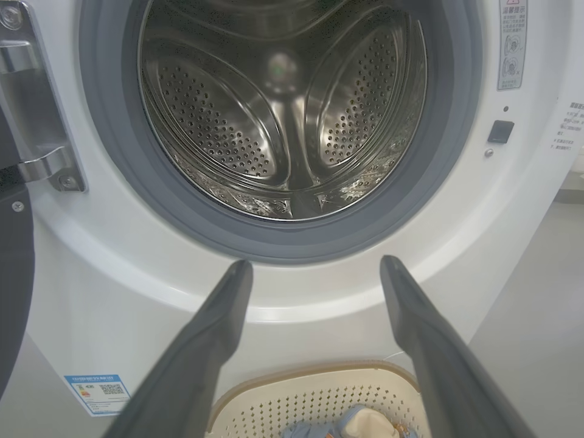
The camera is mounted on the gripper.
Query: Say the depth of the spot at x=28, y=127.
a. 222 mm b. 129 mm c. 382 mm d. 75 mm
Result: a.
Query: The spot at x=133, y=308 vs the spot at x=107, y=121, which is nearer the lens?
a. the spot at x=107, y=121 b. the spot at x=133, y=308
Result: a.
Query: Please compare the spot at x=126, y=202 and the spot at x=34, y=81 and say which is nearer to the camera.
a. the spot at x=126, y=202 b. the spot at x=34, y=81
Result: b.
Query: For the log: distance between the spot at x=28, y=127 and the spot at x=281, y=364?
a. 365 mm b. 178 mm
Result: a.
